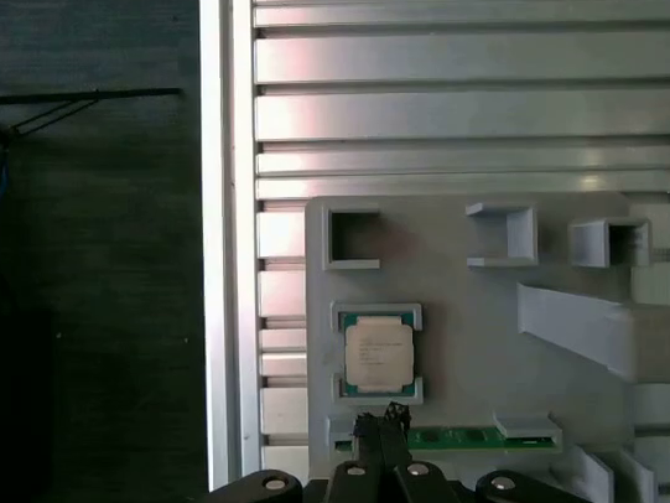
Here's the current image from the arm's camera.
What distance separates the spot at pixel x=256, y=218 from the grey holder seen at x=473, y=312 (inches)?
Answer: ~6.3 inches
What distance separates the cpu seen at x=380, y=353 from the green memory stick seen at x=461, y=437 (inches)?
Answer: ~3.0 inches
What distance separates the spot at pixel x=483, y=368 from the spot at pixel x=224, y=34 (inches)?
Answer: ~11.3 inches
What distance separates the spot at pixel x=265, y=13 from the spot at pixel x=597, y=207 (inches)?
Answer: ~10.3 inches
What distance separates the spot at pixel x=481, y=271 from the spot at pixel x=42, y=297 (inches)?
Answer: ~47.0 inches
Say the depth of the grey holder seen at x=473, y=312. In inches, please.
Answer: ~12.8 inches
